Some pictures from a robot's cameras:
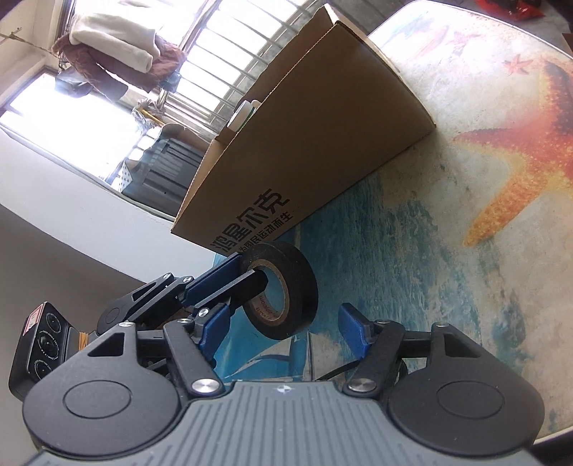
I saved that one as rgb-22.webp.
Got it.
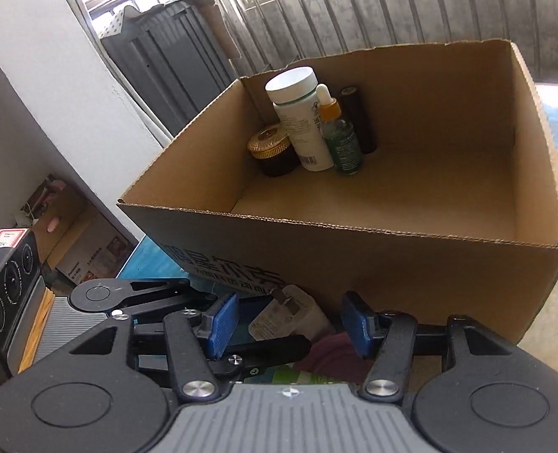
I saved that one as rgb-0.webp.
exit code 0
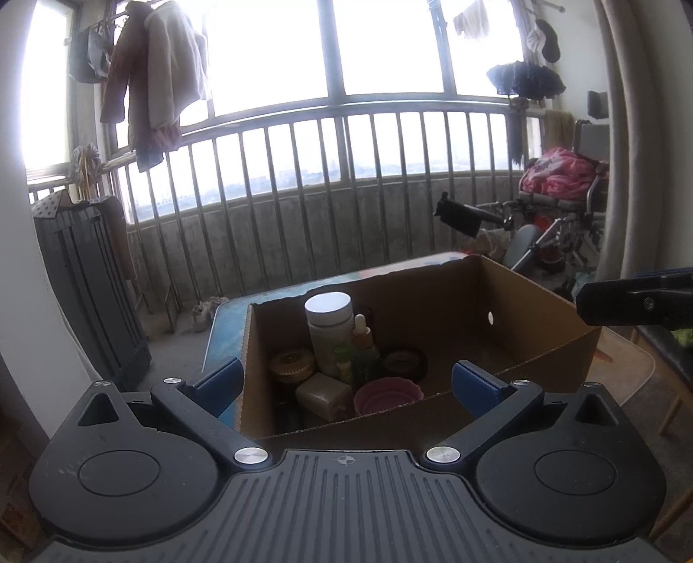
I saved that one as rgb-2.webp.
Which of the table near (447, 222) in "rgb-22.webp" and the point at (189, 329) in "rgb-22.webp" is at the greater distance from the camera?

table near (447, 222) in "rgb-22.webp"

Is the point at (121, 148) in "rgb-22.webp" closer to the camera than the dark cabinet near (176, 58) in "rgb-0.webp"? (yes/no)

No

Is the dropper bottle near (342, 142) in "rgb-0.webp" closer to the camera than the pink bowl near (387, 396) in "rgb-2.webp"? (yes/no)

Yes

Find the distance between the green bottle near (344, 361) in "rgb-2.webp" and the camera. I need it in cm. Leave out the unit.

33

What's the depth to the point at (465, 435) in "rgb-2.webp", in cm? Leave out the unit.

7

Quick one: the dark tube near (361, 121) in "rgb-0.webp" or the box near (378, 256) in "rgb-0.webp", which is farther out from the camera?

dark tube

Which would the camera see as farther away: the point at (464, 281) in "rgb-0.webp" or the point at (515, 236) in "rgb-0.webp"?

point at (515, 236) in "rgb-0.webp"

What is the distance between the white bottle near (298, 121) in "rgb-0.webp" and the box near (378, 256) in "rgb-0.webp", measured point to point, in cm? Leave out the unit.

20

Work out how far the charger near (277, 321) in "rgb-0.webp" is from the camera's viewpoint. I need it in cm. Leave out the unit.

18

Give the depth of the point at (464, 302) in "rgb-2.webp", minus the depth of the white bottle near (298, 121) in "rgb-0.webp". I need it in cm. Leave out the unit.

11

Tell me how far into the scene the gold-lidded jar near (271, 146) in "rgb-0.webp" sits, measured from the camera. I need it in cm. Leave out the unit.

33

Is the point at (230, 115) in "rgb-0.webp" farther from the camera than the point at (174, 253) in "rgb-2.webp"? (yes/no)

No

